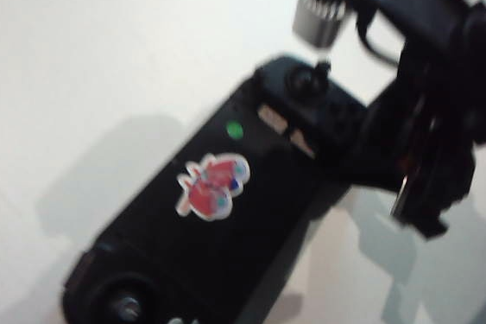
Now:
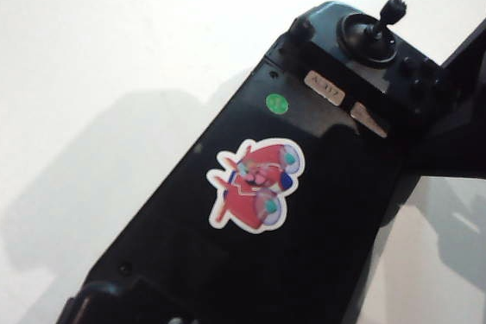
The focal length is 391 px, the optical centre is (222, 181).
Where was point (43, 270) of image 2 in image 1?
[62, 236]
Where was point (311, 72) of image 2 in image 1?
[264, 107]
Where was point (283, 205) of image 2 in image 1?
[230, 203]
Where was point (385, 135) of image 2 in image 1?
[314, 155]
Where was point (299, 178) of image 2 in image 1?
[244, 184]
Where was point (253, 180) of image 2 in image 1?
[210, 184]
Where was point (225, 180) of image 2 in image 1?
[191, 184]
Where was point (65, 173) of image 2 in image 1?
[79, 171]
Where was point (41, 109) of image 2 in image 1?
[65, 126]
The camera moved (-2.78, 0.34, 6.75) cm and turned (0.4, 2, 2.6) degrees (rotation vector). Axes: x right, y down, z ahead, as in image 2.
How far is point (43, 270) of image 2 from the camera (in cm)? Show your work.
Same point in image 1: (62, 236)
Lens distortion: small
Corrected for the turn = (62, 236) rotated by (-0.4, -2, -2.6) degrees = (48, 247)
Shift in y = 247 − 270 = -23 px
Pixels from centre = 247 − 181 = 66 px
Depth = (focal length × move down − pixels from centre × move ahead) ÷ shift = (391 × 0.34 − 66 × 6.75) ÷ (-23) = (132.94 − 445.5) ÷ (-23) = -312.56 ÷ (-23) = 13.6 cm
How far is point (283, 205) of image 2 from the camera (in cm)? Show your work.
Same point in image 1: (230, 203)
Lens distortion: small
Corrected for the turn = (230, 203) rotated by (-0.4, -2, -2.6) degrees = (217, 206)
Shift in x = 217 − 283 = -66 px
Pixels from centre = 217 − 222 = -5 px
Depth = (focal length × move right − pixels from centre × move ahead) ÷ shift = (391 × (-2.78) − (-5) × 6.75) ÷ (-66) = (-1086.98 − (-33.75)) ÷ (-66) = -1053.23 ÷ (-66) = 16.0 cm
